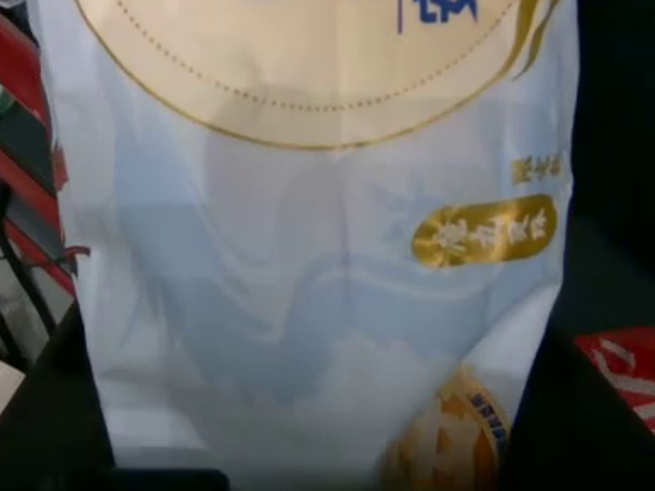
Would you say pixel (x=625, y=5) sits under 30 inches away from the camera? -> yes
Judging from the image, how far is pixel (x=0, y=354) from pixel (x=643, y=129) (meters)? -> Estimated: 1.063 meters.
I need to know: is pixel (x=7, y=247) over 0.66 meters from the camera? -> yes
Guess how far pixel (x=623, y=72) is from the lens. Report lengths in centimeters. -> It's roughly 39.0 centimeters from the lens.
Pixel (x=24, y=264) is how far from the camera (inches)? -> That's 42.9 inches.
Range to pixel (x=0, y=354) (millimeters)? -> Approximately 996 millimeters.
